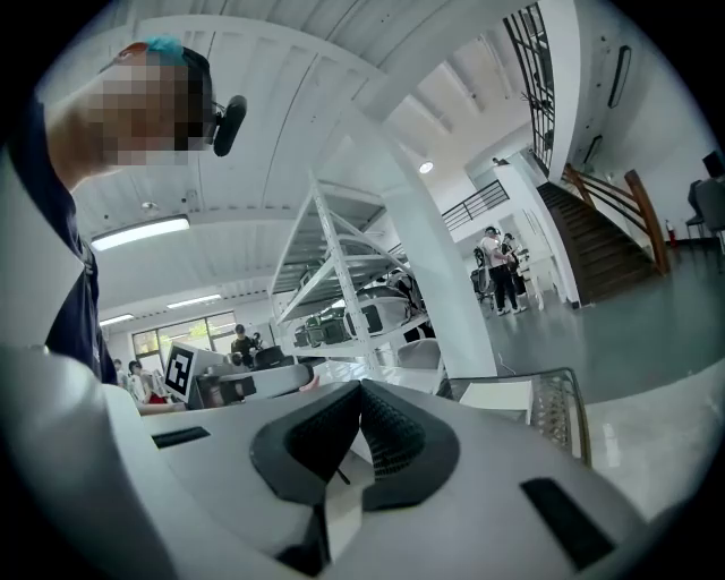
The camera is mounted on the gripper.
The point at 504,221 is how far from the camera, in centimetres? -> 351.8 cm
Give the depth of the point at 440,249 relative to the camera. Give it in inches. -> 29.0 in
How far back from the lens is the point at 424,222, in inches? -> 29.6 in
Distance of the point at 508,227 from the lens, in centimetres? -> 347.5 cm
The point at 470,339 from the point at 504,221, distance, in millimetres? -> 4712 mm
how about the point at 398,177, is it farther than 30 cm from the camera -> Yep
